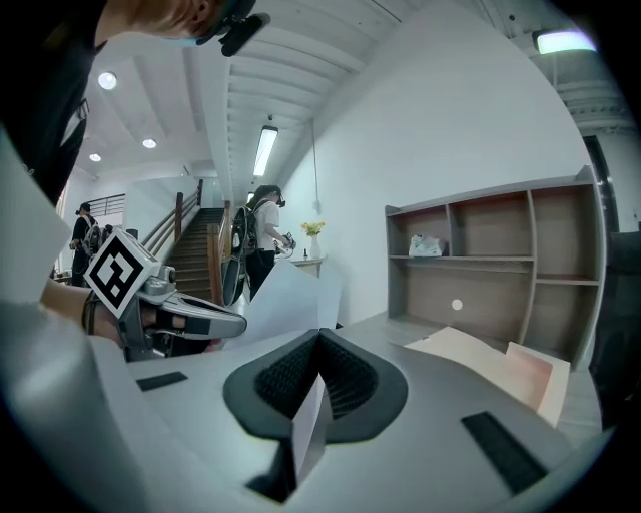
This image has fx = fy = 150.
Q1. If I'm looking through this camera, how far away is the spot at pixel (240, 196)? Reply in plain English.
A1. 4.25 m.

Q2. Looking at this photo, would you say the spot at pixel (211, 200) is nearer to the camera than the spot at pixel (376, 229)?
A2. no

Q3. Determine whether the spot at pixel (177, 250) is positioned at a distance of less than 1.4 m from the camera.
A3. no

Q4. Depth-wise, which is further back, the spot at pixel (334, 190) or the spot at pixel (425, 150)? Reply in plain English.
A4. The spot at pixel (334, 190).

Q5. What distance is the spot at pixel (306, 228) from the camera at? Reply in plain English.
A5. Close to 1.35 m.

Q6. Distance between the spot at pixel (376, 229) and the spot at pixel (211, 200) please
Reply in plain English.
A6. roughly 5.55 m

